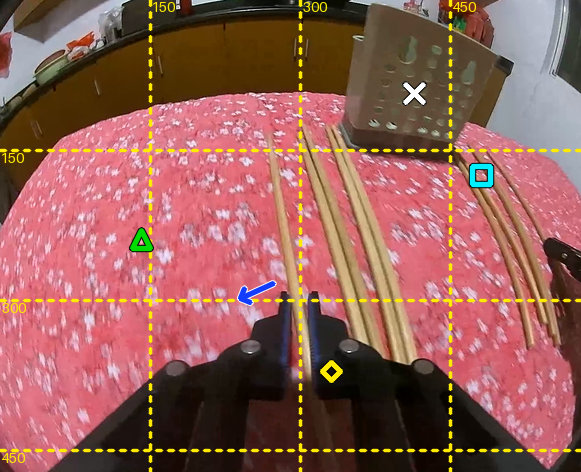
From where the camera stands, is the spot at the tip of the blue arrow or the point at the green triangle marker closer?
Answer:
spot at the tip of the blue arrow
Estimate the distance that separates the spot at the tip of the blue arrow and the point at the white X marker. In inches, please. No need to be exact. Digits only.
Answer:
8
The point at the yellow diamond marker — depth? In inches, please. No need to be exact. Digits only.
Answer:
3
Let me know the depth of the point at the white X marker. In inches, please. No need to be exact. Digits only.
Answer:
7
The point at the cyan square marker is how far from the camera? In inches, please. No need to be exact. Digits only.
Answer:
9
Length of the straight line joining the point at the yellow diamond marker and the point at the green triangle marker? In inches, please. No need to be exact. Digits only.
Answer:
6
